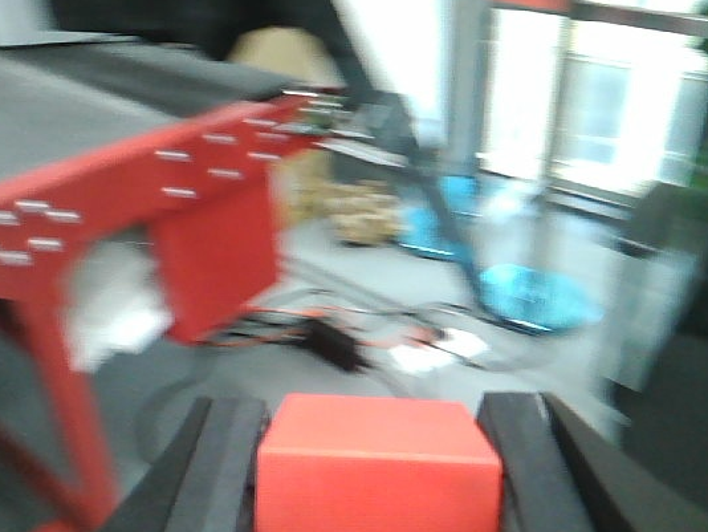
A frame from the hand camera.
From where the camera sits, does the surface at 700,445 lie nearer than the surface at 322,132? No.
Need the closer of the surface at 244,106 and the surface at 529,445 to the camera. surface at 529,445
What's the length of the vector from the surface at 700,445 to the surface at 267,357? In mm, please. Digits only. 1044
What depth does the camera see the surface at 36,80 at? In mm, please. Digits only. 1078
